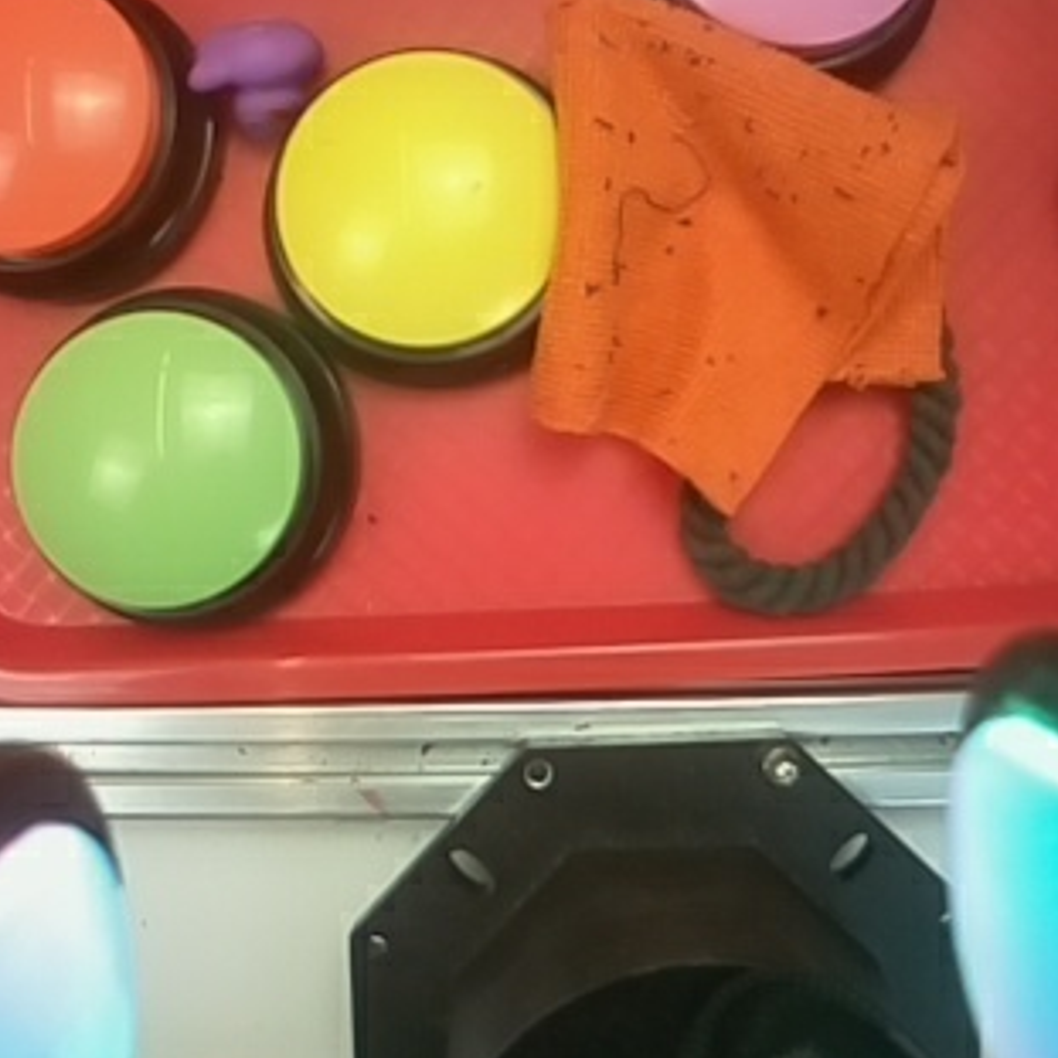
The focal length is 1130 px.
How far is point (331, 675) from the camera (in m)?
0.278
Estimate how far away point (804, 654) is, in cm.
28.0
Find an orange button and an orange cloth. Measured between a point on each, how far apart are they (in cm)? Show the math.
Orange button: at (22, 120), depth ~ 26.4 cm
Orange cloth: at (733, 243), depth ~ 26.8 cm
Difference in the image plane ~ 17.2 cm
Depth difference = 26.8 - 26.4 = 0.4 cm
Distance = sqrt(difference in the image plane**2 + depth difference**2) = sqrt(17.2**2 + 0.4**2) = 17.2 cm
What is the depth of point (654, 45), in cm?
25.2
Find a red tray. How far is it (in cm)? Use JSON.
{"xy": [549, 603], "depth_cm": 29.0}
